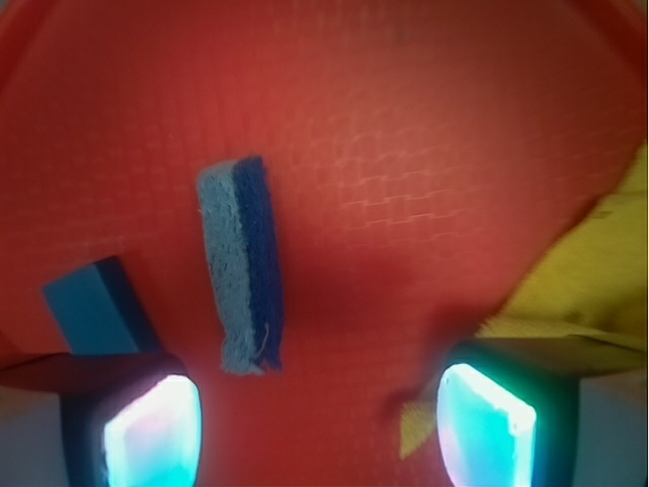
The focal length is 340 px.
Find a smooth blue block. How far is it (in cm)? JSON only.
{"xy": [95, 306], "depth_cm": 12.0}
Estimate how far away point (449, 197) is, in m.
0.13
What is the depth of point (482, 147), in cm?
12.3
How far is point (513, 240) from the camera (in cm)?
12.7
